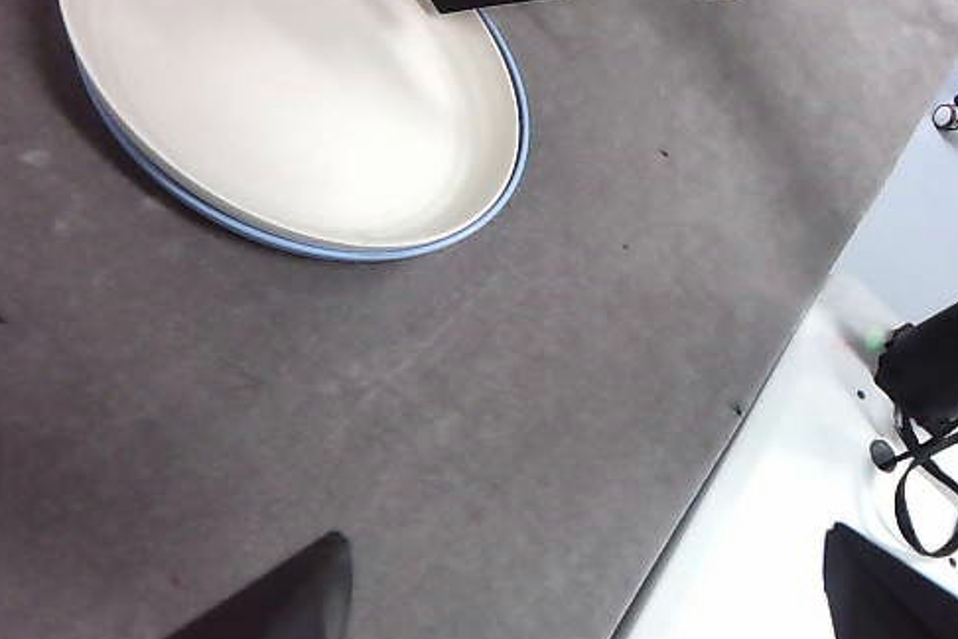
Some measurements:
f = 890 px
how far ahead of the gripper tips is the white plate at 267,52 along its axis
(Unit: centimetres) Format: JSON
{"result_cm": 32.7}

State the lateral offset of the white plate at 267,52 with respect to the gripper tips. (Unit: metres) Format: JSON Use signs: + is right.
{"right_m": -0.149}

